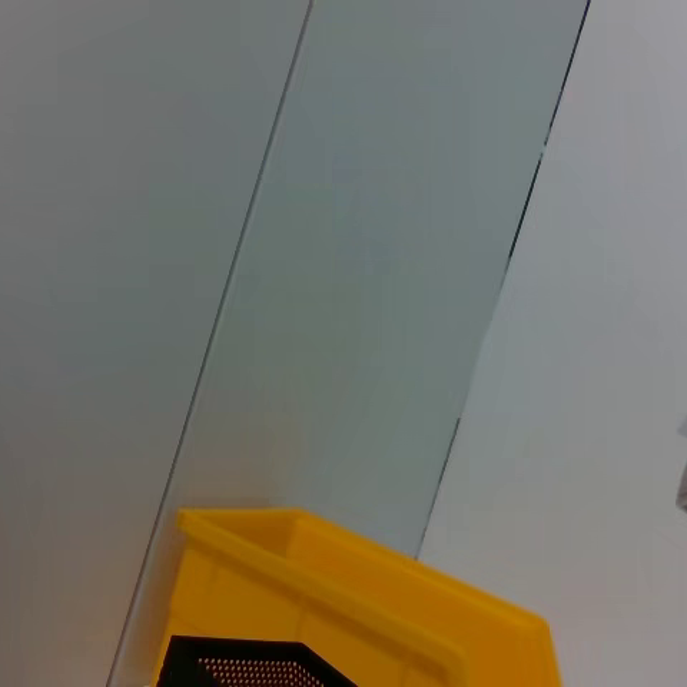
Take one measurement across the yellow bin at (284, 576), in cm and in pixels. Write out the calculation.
True size ≈ 21.7 cm
Opposite edges: (176, 585), (535, 615)
Apparent size = √((535 - 176)² + (615 - 585)²) = 360 px
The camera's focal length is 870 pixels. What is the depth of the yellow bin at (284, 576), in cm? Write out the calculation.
Depth = focal length × true size / apparent size = 870 × 21.7 / 360 = 52.4 cm
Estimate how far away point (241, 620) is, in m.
0.497
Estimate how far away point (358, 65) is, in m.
0.570
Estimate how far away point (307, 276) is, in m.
0.588
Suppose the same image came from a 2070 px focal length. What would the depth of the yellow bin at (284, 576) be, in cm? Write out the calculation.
Depth = focal length × true size / apparent size = 2070 × 21.7 / 360 = 124.8 cm
